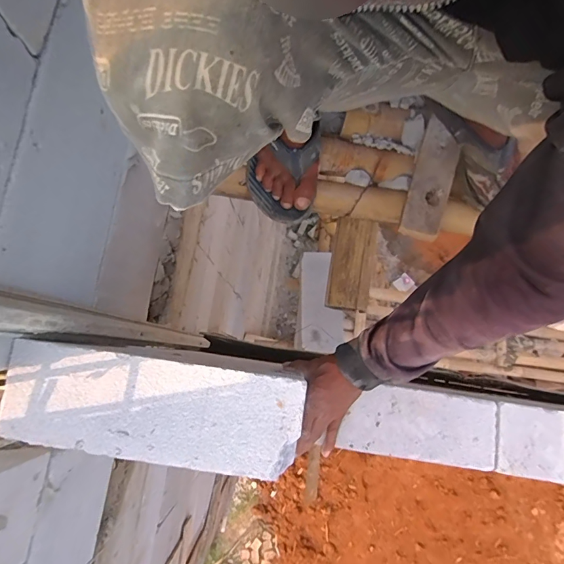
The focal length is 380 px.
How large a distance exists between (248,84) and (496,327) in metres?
0.331

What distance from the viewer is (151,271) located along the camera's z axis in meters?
0.737

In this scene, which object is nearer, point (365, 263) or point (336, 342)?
point (365, 263)

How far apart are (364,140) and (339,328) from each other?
1361 mm

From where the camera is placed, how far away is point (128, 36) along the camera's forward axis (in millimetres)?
171

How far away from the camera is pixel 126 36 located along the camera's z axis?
0.171 m

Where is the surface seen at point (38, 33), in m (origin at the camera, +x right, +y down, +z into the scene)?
(-0.241, -0.245, 0.379)

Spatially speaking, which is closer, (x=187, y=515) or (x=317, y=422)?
(x=317, y=422)

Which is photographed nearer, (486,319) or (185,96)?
(185,96)

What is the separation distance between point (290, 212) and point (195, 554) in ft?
5.363

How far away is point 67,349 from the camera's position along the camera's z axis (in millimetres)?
396

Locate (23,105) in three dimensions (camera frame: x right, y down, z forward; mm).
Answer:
(-252, -172, 374)

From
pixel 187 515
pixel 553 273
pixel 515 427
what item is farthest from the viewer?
pixel 187 515

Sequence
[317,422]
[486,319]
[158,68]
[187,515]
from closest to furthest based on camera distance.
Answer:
[158,68]
[486,319]
[317,422]
[187,515]

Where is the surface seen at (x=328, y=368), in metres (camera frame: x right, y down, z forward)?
(0.063, 0.117, 0.522)

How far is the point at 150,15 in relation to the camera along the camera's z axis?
16.4 centimetres

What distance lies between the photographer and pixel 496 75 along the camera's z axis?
308 millimetres

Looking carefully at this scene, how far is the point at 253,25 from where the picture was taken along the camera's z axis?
0.168 metres

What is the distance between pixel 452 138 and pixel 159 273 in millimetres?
570

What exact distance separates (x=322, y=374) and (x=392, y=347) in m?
0.105

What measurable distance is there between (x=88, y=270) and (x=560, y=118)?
1.731ft

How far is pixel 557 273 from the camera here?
12.27 inches

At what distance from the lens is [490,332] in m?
0.385
